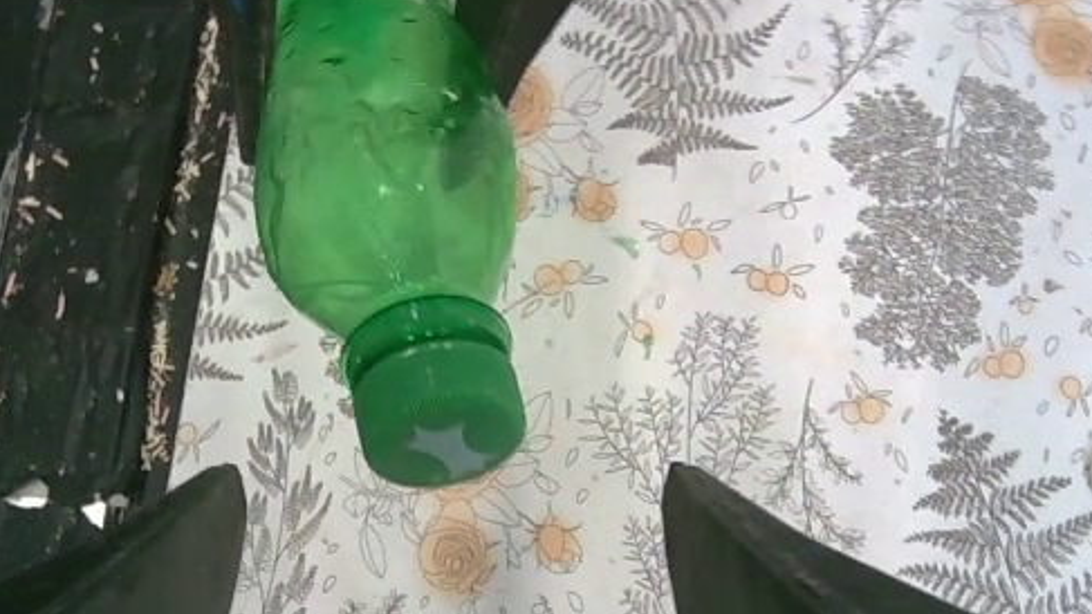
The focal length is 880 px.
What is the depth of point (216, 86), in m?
0.384
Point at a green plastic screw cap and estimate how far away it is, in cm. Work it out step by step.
Pixel: (440, 408)
Edges: (417, 300), (453, 483)
Size in pixels = √((453 − 417)² + (483 − 300)²) = 187 px
Actual size ≈ 3.4 cm
Distance from the camera = focal length × actual size / size in pixels = 880 × 3.4 / 187 = 16.0 cm
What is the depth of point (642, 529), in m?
0.336
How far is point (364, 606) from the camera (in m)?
0.333
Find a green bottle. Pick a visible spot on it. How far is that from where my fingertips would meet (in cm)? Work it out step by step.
Where the fingertips would meet: at (454, 486), depth ≈ 14.9 cm
Green bottle: at (384, 193), depth ≈ 16.6 cm
Ahead = object depth − fingertip depth = 16.6 − 14.9 = 1.7 cm
Right of the fingertips ≈ -1.3 cm
Down from the fingertips ≈ -5.3 cm
Straight-line distance = √(ahead² + right² + down²) = √(1.7² + (-1.3)² + (-5.3)²) = 5.7 cm
